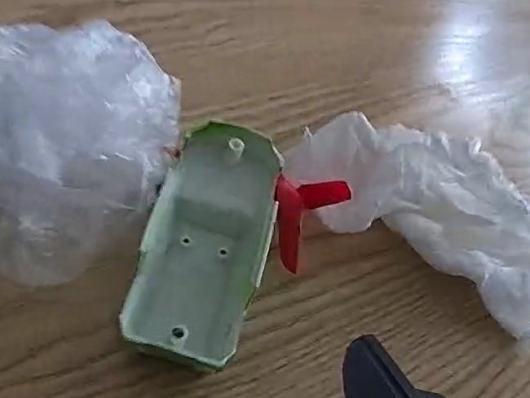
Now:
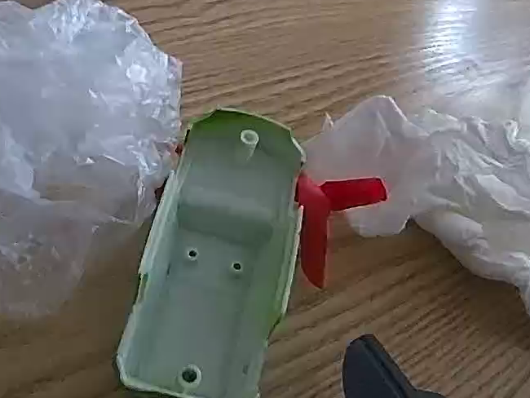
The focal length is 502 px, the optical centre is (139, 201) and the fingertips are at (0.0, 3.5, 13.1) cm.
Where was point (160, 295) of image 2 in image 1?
[158, 271]
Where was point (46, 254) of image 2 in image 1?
[64, 233]
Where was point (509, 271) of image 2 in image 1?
[466, 266]
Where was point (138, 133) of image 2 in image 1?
[143, 137]
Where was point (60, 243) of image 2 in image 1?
[77, 224]
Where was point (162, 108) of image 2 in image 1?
[164, 118]
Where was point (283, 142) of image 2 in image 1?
[265, 150]
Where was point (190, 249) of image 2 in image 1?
[184, 237]
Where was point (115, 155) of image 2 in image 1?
[124, 153]
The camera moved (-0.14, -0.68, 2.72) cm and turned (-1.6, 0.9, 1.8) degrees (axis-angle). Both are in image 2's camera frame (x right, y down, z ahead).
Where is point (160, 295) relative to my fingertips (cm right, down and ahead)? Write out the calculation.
In image 1: (158, 271)
Lens distortion: small
Without the rotation = (158, 271) rotated by (1.6, -0.9, -1.8) degrees = (152, 256)
Parallax in y = 256 - 295 = -39 px
Pixels from centre = 256 - 201 = 55 px
Depth = (focal length * move down - pixels from centre * move ahead) / parallax = (502 * (-0.68) - 55 * 2.72) / (-39) = (-341.36 - 149.6) / (-39) = -490.96 / (-39) = 12.6 cm
Right of the camera = (x - centre x) * depth / focal length = (160 - 139) * 12.6 / 502 = 0.5 cm
Down from the camera = (y - centre y) * depth / focal length = (295 - 201) * 12.6 / 502 = 2.4 cm
From the fingertips = (right, down, depth) - fingertips = (0.5, 2.4, 12.6) - (0.0, 3.5, 13.1) = (0.5, -1.1, -0.5) cm
If I closed now, would that point be between the fingertips? maybe
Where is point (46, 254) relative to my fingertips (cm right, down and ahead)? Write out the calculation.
In image 1: (64, 233)
Lens distortion: small
Without the rotation = (64, 233) rotated by (1.6, -0.9, -1.8) degrees = (57, 221)
Parallax in y = 221 - 254 = -33 px
Pixels from centre = 221 - 201 = 20 px
Depth = (focal length * move down - pixels from centre * move ahead) / parallax = (502 * (-0.68) - 20 * 2.72) / (-33) = (-341.36 - 54.4) / (-33) = -395.76 / (-33) = 12.0 cm
Right of the camera = (x - centre x) * depth / focal length = (46 - 139) * 12.0 / 502 = -2.2 cm
Down from the camera = (y - centre y) * depth / focal length = (254 - 201) * 12.0 / 502 = 1.3 cm
From the fingertips = (right, down, depth) - fingertips = (-2.2, 1.3, 12.0) - (0.0, 3.5, 13.1) = (-2.2, -2.2, -1.1) cm
If I closed now, would that point be between the fingertips? no
